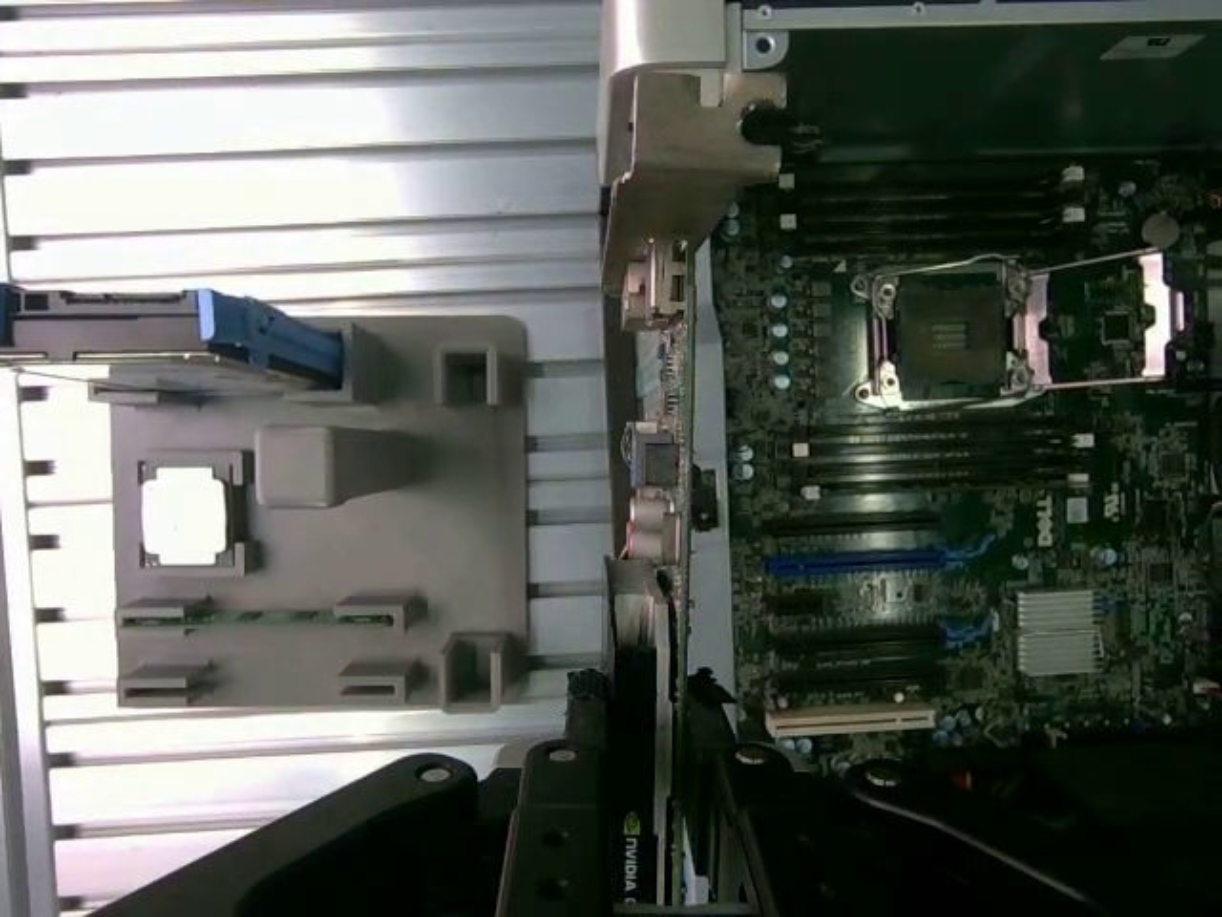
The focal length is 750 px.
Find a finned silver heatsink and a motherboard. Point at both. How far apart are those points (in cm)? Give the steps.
Finned silver heatsink: at (1058, 619), depth ≈ 39.4 cm
Motherboard: at (974, 373), depth ≈ 39.3 cm
Difference across the image ≈ 13.8 cm
Depth difference = 39.4 - 39.3 = 0.1 cm
Total distance = sqrt(difference across the image^2 + depth difference^2) = sqrt(13.8^2 + 0.1^2) = 13.8 cm
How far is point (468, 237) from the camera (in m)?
0.405
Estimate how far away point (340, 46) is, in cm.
39.8
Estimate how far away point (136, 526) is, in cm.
39.5
